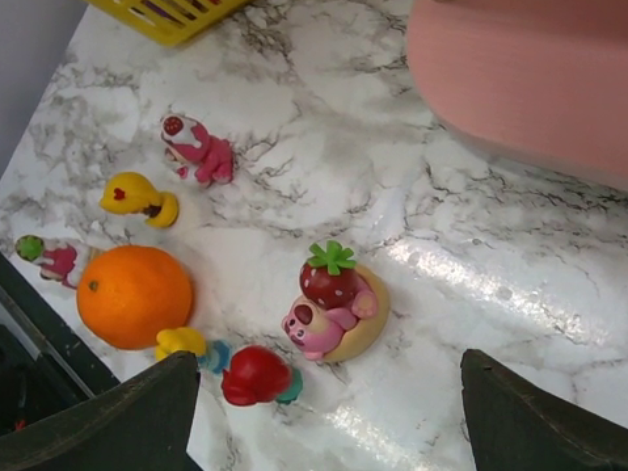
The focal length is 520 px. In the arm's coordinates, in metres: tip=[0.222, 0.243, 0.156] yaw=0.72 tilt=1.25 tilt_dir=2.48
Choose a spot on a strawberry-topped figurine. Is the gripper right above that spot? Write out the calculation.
Strawberry-topped figurine: at (340, 312)
Spot straight below the gripper: (475, 408)
Error right in the picture ≈ -0.059 m
Error up in the picture ≈ 0.051 m
Picture right, in the arm's axes = (cos(yaw), sin(yaw)) = (cos(0.72), sin(0.72)) = (0.752, 0.659)
Picture up, in the arm's axes = (-sin(yaw), cos(yaw)) = (-0.659, 0.752)
Move = error right × picture right + error up × picture up = -0.059 × (0.752, 0.659) + 0.051 × (-0.659, 0.752) = (-0.078, -0.001) m
Target = tip + move = (0.222, 0.243) + (-0.078, -0.001) = (0.144, 0.242) m
Length of the move = √((-0.078)² + (-0.001)²) = 0.078 m
Lined up (within 0.02 m)? 0.078 ≥ 0.02, so no
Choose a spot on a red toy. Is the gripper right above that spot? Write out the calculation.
Red toy: at (256, 378)
Spot straight below the gripper: (475, 408)
Error right in the picture ≈ -0.108 m
Error up in the picture ≈ 0.019 m
Picture right, in the arm's axes = (cos(yaw), sin(yaw)) = (cos(0.72), sin(0.72)) = (0.752, 0.659)
Picture up, in the arm's axes = (-sin(yaw), cos(yaw)) = (-0.659, 0.752)
Move = error right × picture right + error up × picture up = -0.108 × (0.752, 0.659) + 0.019 × (-0.659, 0.752) = (-0.094, -0.057) m
Target = tip + move = (0.222, 0.243) + (-0.094, -0.057) = (0.128, 0.186) m
Length of the move = √((-0.094)² + (-0.057)²) = 0.110 m
Lined up (within 0.02 m)? 0.110 ≥ 0.02, so no
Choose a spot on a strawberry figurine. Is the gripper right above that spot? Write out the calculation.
Strawberry figurine: at (328, 280)
Spot straight below the gripper: (475, 408)
Error right in the picture ≈ -0.055 m
Error up in the picture ≈ 0.064 m
Picture right, in the arm's axes = (cos(yaw), sin(yaw)) = (cos(0.72), sin(0.72)) = (0.752, 0.659)
Picture up, in the arm's axes = (-sin(yaw), cos(yaw)) = (-0.659, 0.752)
Move = error right × picture right + error up × picture up = -0.055 × (0.752, 0.659) + 0.064 × (-0.659, 0.752) = (-0.084, 0.012) m
Target = tip + move = (0.222, 0.243) + (-0.084, 0.012) = (0.138, 0.255) m
Length of the move = √((-0.084)² + 0.012²) = 0.085 m
Lined up (within 0.02 m)? 0.085 ≥ 0.02, so no
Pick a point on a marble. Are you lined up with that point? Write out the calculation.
Marble: at (620, 299)
Spot straight below the gripper: (475, 408)
Error right in the picture ≈ 0.076 m
Error up in the picture ≈ 0.045 m
Picture right, in the arm's axes = (cos(yaw), sin(yaw)) = (cos(0.72), sin(0.72)) = (0.752, 0.659)
Picture up, in the arm's axes = (-sin(yaw), cos(yaw)) = (-0.659, 0.752)
Move = error right × picture right + error up × picture up = 0.076 × (0.752, 0.659) + 0.045 × (-0.659, 0.752) = (0.027, 0.084) m
Target = tip + move = (0.222, 0.243) + (0.027, 0.084) = (0.249, 0.327) m
Length of the move = √(0.027² + 0.084²) = 0.088 m
Lined up (within 0.02 m)? 0.088 ≥ 0.02, so no
